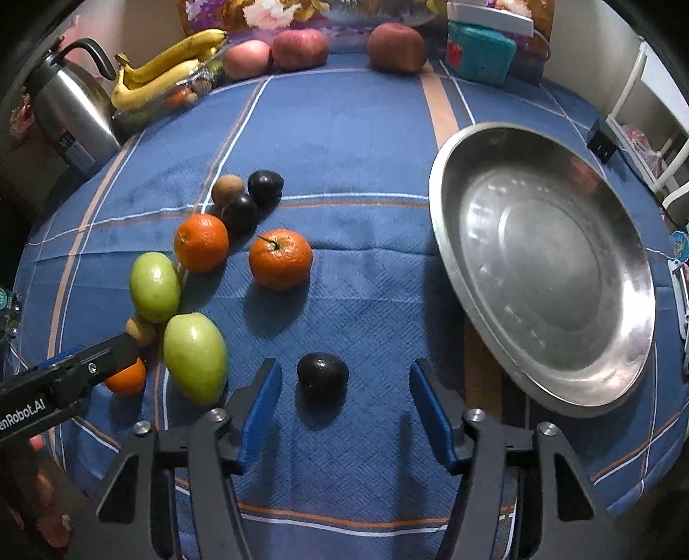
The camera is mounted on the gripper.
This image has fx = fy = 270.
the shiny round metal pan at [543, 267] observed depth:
15.2 cm
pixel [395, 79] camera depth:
22.9 cm
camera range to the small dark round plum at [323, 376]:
12.5 cm
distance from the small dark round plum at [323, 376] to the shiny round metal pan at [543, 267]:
16.9 cm
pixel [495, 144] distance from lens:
16.4 cm
